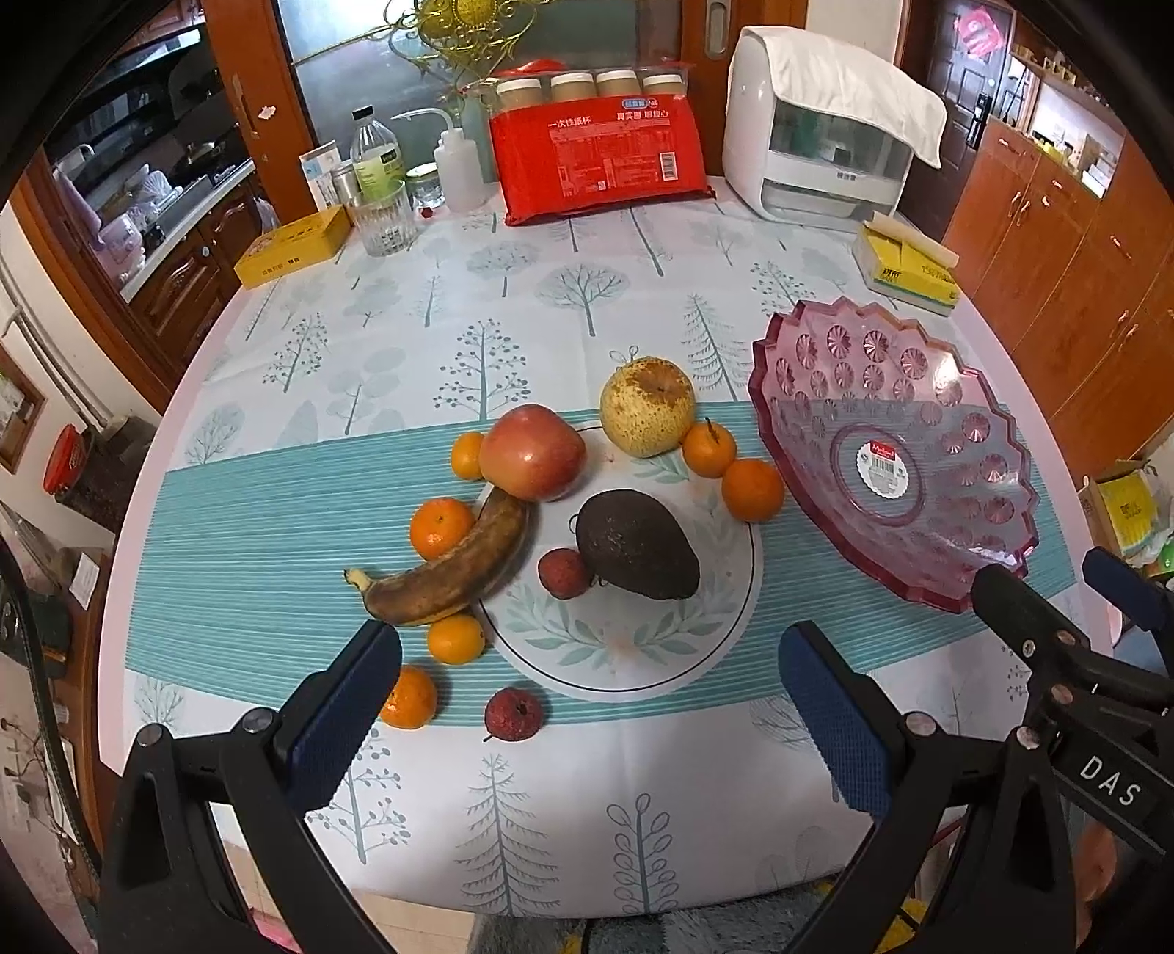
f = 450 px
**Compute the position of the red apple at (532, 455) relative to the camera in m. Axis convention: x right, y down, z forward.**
(-0.032, -0.026, 0.277)

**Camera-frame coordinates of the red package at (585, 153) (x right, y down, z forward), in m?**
(0.002, -0.425, 0.440)

